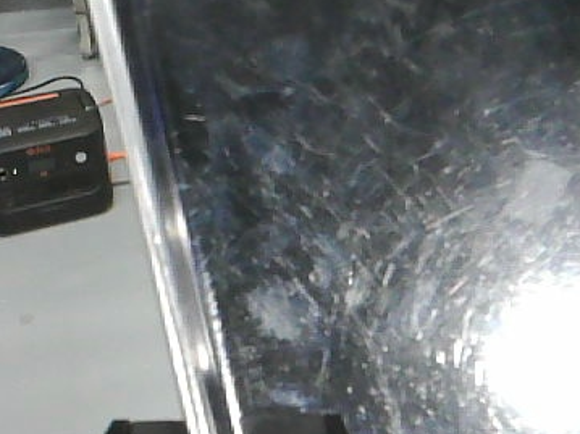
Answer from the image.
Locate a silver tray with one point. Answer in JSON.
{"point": [441, 210]}

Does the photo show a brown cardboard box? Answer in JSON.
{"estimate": false}

